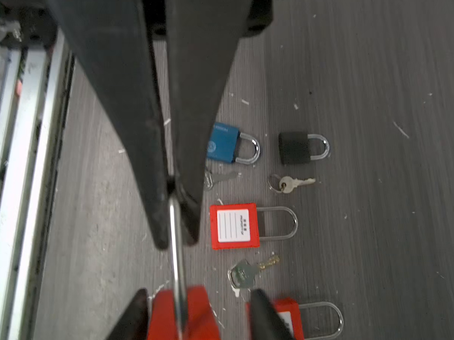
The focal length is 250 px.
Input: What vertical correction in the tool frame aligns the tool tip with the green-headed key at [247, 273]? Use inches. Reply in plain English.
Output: In the end effector's frame, the vertical correction needed to align with the green-headed key at [247, 273] is 4.7 in down.
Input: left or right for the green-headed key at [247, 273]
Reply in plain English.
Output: To center on the green-headed key at [247, 273], the arm must translate right.
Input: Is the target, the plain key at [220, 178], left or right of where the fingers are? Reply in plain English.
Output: The plain key at [220, 178] lies to the gripper's right.
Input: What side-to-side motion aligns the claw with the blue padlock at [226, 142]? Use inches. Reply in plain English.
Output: To be in line with the blue padlock at [226, 142], the fingertips should slide 1.1 in right.
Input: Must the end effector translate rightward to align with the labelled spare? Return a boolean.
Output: true
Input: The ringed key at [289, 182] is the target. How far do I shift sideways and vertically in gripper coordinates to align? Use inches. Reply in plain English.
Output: The sideways and vertical offset from the gripper's axis to the ringed key at [289, 182] is 3.7 in right and 2.2 in down.
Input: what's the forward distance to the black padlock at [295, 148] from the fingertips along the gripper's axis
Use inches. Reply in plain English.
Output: Looking down the gripper's axis, the fingertips are behind the black padlock at [295, 148] by 7.0 in.
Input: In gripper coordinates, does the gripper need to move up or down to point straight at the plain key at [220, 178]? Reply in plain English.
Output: To aim directly at the plain key at [220, 178], the end effector must shift, in its own frame, down.
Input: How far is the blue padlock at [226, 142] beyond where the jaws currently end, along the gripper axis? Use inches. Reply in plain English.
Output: The forward offset of the blue padlock at [226, 142] from the gripper's fingertips along the gripper's axis is 7.0 in.
